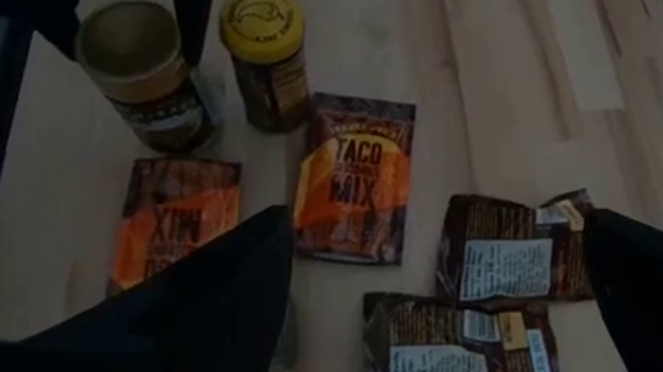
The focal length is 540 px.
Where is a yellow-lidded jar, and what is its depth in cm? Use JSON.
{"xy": [262, 15], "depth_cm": 31.3}
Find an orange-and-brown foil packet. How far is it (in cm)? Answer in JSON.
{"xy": [352, 188], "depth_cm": 37.2}
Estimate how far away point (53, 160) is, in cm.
37.8
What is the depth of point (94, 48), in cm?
29.7
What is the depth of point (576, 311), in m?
0.362
